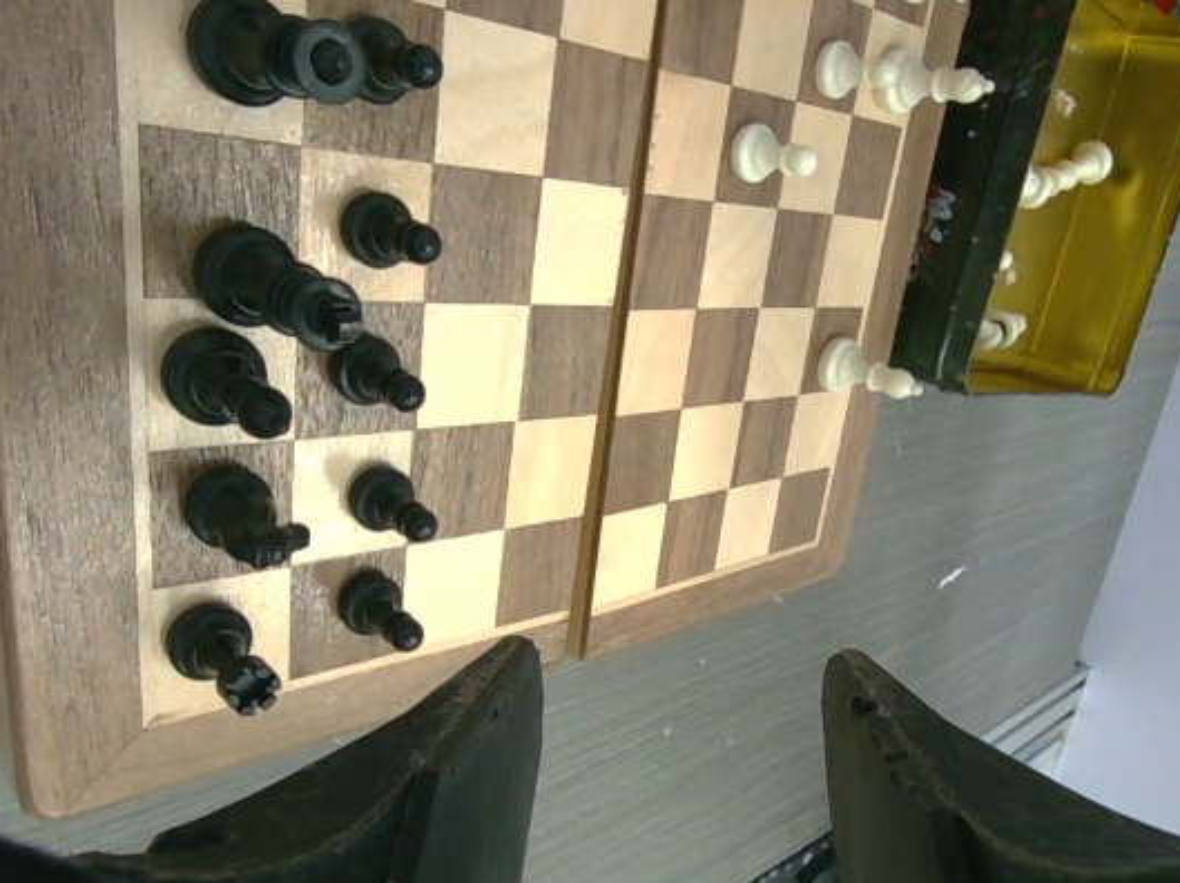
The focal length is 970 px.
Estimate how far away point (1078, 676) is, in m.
0.830
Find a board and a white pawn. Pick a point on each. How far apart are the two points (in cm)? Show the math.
Board: at (99, 161), depth ≈ 16.7 cm
White pawn: at (761, 157), depth ≈ 27.3 cm
Difference across the image ≈ 13.0 cm
Depth difference = 27.3 - 16.7 = 10.6 cm
Total distance = √(difference across the image² + depth difference²) = √(13.0² + 10.6²) = 16.8 cm
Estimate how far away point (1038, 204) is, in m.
0.431
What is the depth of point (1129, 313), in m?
0.476
